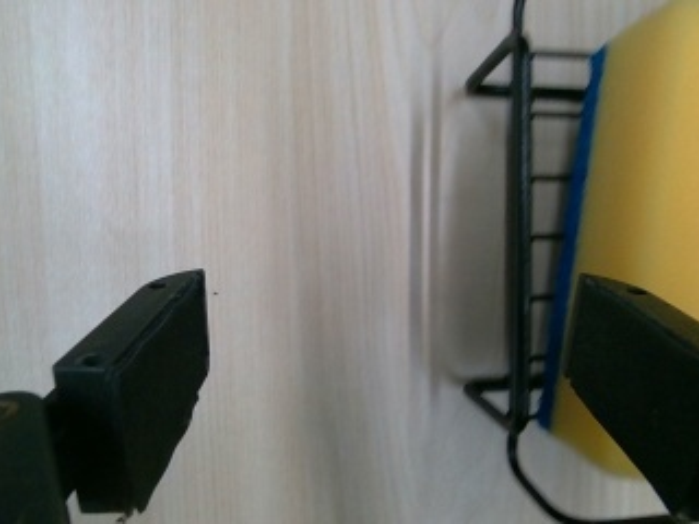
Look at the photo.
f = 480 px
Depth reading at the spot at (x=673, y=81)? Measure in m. About 0.108 m from the camera.
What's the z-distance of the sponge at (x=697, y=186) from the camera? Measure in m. It's about 0.107 m away.
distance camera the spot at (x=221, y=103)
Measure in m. 0.157 m.
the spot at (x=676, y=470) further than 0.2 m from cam No
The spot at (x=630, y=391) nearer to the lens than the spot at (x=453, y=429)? Yes
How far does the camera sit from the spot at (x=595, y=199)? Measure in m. About 0.127 m from the camera.
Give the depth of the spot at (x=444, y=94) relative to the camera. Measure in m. 0.168 m, roughly.
